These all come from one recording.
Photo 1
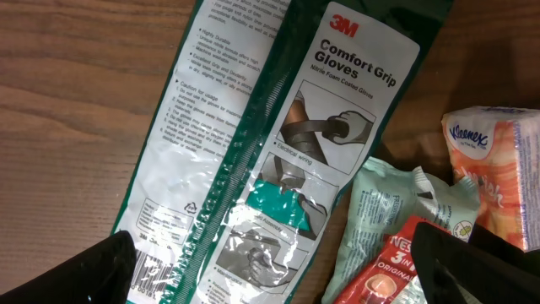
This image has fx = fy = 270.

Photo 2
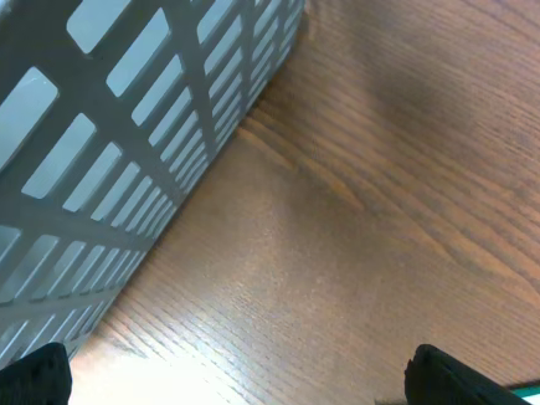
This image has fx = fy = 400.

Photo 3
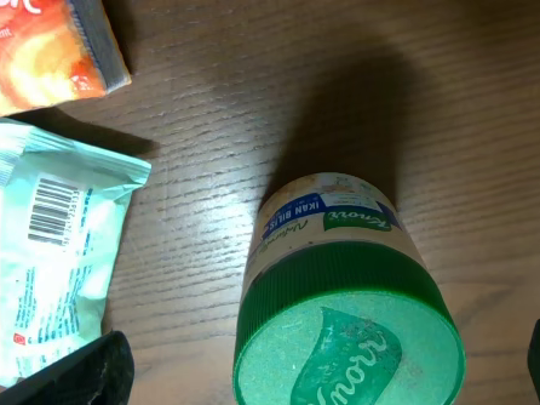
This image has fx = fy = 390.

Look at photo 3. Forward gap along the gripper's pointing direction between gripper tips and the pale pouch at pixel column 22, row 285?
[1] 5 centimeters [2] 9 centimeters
[1] 5 centimeters
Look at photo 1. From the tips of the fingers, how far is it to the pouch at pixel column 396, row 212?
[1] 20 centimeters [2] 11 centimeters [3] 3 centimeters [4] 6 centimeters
[2] 11 centimeters
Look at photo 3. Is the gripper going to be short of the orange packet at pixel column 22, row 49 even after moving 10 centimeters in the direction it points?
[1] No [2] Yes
[1] No
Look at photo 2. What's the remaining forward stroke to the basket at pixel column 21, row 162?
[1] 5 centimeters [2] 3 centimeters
[2] 3 centimeters
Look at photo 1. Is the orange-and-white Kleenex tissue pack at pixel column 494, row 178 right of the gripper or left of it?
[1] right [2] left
[1] right
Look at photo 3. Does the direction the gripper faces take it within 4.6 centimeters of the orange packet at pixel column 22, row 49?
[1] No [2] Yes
[1] No
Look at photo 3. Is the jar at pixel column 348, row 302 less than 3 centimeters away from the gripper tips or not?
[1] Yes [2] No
[1] Yes
